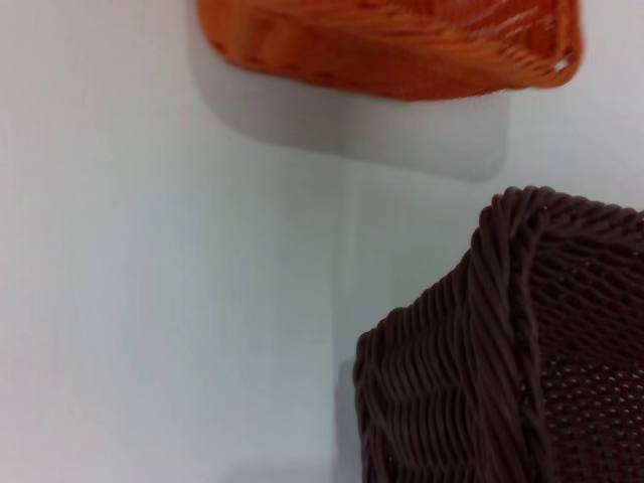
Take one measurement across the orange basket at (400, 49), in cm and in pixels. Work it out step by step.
True size ≈ 17.0 cm
Opposite edges: (218, 50), (581, 50)
Size in pixels = 581 - 218 = 363 px
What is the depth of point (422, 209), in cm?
34.8
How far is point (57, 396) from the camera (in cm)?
24.7
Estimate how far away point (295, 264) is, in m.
0.306
